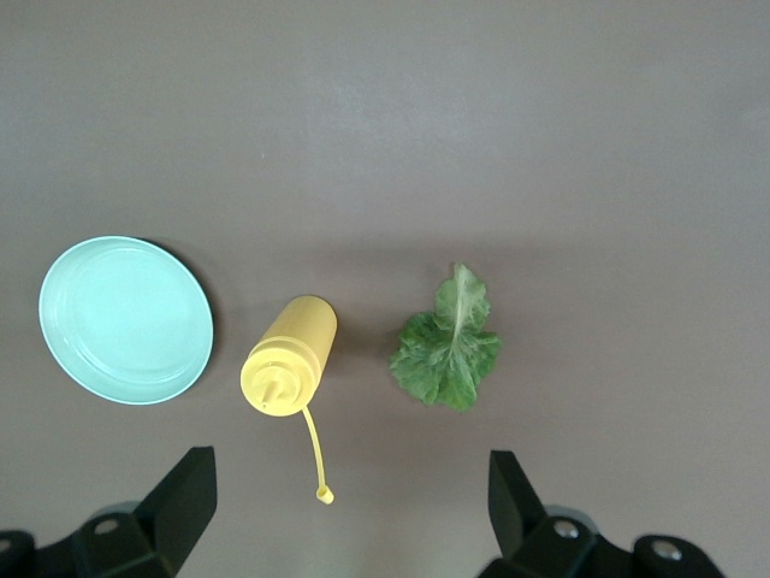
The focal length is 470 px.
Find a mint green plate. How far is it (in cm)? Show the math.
Position in the image: (126, 324)
Edge pixels: (40, 320), (212, 320)
Size in the image = 212 - 40 = 172 px
Physical size ≈ 19.8 cm
Distance = focal length × physical size / size in the image = 470 × 19.8 / 172 = 54.1 cm
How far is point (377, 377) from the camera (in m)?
0.555
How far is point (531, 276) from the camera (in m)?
0.517
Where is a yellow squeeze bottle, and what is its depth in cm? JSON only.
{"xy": [282, 370], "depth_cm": 37.2}
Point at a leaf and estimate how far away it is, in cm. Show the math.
Position in the image: (442, 360)
Edge pixels: (418, 399), (485, 288)
Size in the image = √((485 - 418)² + (399 - 288)²) = 130 px
Physical size ≈ 15.3 cm
Distance = focal length × physical size / size in the image = 470 × 15.3 / 130 = 55.3 cm
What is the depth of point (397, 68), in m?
0.469
